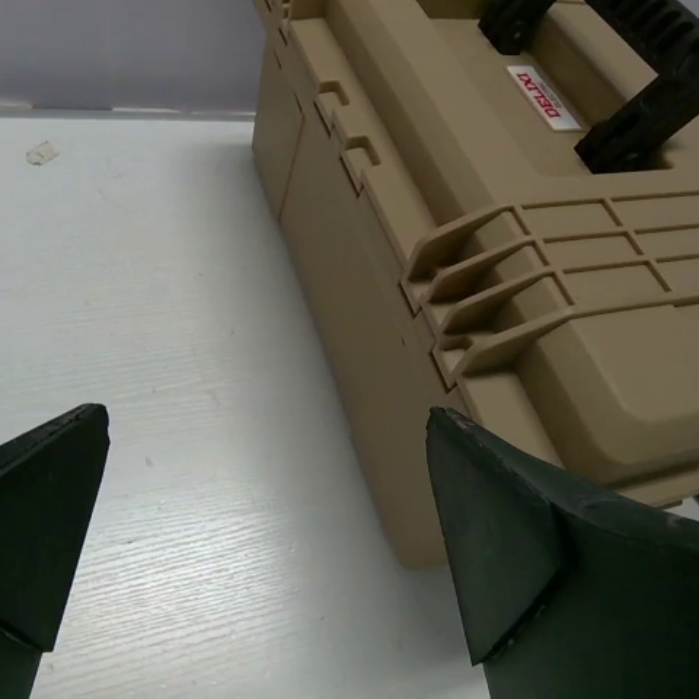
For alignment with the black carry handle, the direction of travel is right.
